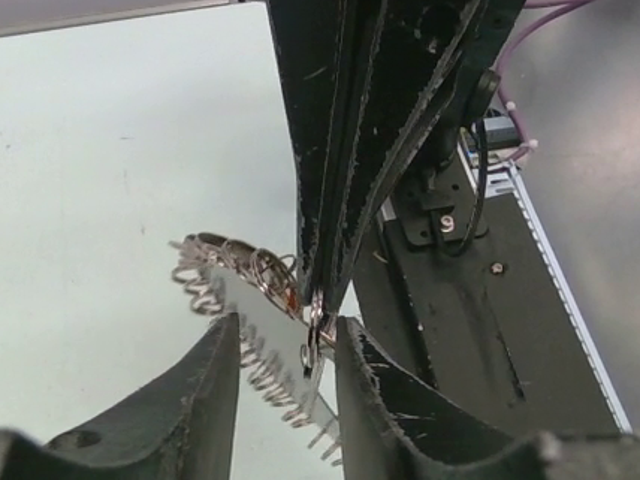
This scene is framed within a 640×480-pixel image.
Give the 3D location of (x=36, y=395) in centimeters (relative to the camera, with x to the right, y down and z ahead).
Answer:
(-21.2, 11.6, 42.1)

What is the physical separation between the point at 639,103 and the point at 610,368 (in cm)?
27.9

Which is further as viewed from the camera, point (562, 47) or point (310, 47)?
point (562, 47)

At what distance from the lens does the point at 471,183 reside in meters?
0.520

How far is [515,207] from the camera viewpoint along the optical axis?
20.07 inches

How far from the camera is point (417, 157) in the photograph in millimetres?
502

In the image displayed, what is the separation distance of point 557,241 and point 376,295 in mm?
160

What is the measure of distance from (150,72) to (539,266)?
0.413m

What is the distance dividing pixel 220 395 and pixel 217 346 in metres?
0.017

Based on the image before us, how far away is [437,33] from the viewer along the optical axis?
4.70 inches

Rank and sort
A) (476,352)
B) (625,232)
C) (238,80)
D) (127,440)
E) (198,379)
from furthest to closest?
(238,80) → (625,232) → (476,352) → (198,379) → (127,440)

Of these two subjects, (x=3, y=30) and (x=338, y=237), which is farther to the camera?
(x=3, y=30)

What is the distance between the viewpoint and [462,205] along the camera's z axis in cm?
50.4

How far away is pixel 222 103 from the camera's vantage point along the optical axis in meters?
0.571

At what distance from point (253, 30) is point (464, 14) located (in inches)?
21.53

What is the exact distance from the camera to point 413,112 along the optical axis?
0.131 meters

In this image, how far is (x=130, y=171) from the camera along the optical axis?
0.526 metres

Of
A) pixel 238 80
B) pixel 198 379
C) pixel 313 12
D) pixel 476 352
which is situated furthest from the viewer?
pixel 238 80

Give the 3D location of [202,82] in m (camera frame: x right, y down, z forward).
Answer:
(-0.118, -0.156, 0.584)

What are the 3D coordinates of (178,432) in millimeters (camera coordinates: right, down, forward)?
(-19, 26, 78)

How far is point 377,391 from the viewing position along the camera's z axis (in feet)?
0.319

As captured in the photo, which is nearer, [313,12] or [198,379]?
[198,379]

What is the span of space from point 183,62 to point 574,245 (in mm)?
412
